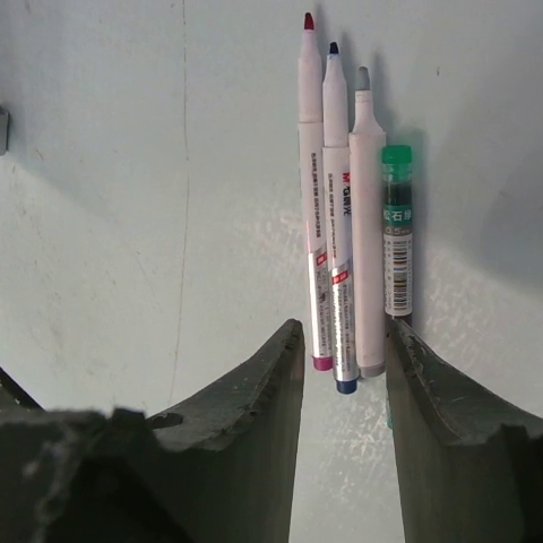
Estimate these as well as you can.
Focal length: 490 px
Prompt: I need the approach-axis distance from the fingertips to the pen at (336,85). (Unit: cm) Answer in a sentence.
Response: The gripper's remaining advance to be level with the pen at (336,85) is 6.8 cm.

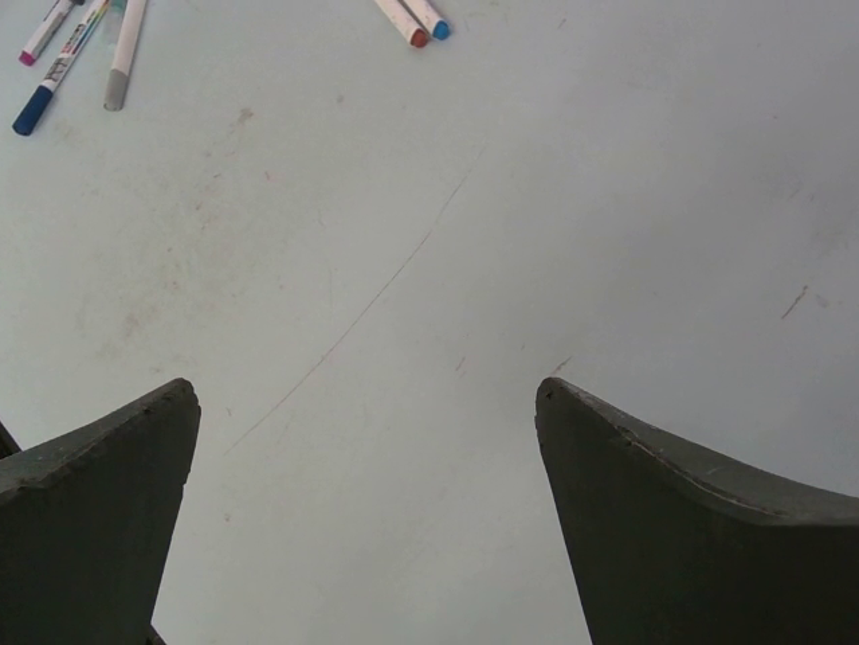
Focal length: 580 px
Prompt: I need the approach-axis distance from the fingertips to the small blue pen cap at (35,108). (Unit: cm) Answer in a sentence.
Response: The gripper's remaining advance to be level with the small blue pen cap at (35,108) is 33.0 cm.

